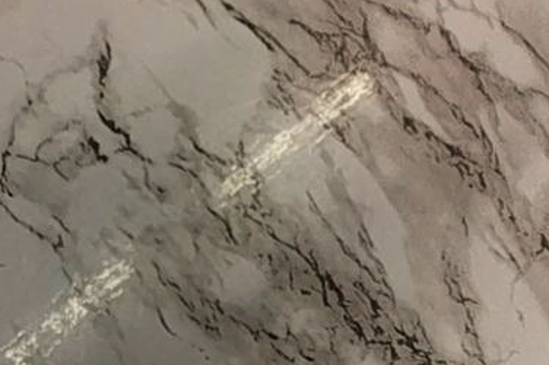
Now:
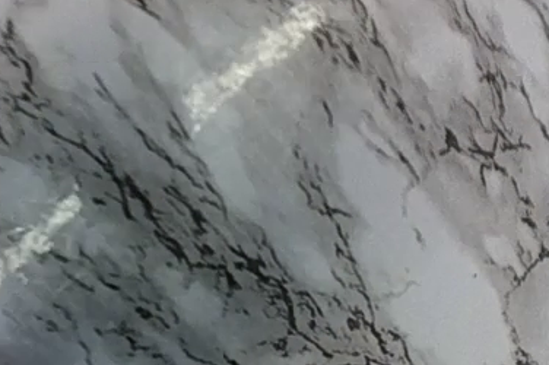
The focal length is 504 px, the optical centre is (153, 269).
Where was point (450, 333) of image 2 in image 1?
out of view
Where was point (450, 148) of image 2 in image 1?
[543, 248]
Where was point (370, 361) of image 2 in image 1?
out of view
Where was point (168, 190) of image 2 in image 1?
[356, 285]
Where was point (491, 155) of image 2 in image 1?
out of view
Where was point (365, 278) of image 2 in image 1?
[483, 348]
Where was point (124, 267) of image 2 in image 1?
[319, 343]
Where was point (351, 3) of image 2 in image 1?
[482, 141]
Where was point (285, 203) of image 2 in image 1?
[434, 294]
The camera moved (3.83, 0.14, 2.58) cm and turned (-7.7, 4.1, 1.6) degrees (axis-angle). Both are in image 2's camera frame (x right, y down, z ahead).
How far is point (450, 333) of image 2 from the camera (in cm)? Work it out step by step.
Match in image 1: out of view, so can't triangulate
Estimated depth ≈ 10.3 cm
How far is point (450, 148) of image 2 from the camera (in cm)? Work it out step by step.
Match in image 1: (543, 248)
Lens distortion: too large to triangulate
Estimated depth ≈ 9.2 cm
